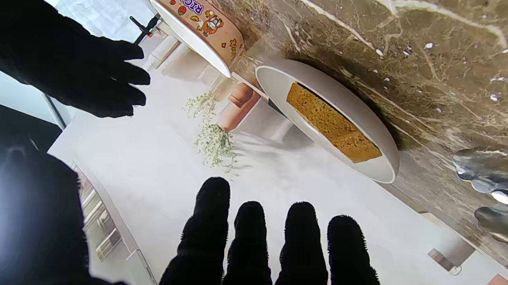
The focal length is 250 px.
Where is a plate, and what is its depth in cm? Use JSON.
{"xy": [321, 83], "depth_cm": 26.0}
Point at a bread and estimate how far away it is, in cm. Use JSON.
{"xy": [325, 118], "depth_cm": 30.4}
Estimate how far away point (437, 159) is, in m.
0.272
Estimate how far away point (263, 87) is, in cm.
42.3
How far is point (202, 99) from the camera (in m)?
0.870
